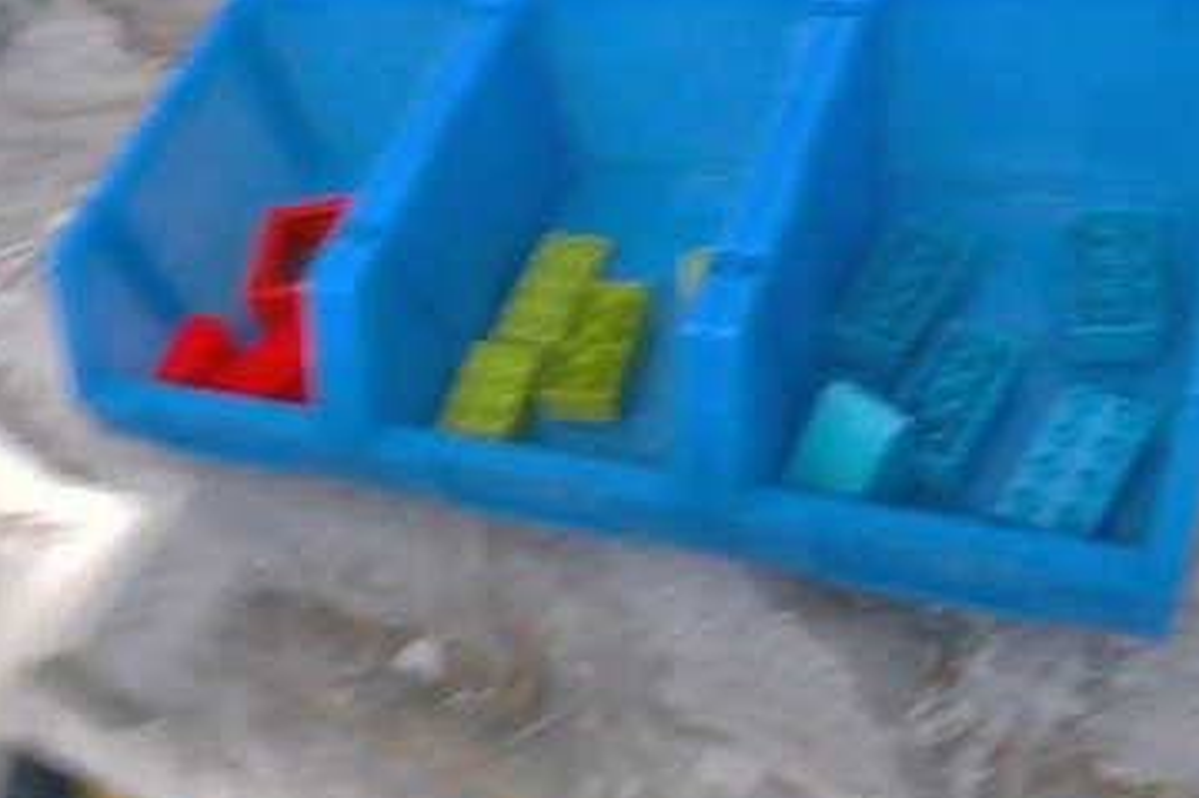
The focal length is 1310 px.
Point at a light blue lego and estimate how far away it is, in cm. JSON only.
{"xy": [1093, 435], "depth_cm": 46.8}
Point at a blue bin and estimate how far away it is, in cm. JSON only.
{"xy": [776, 111], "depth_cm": 48.1}
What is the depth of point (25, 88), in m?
0.885
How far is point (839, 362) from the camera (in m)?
0.533
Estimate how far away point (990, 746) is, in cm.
44.2
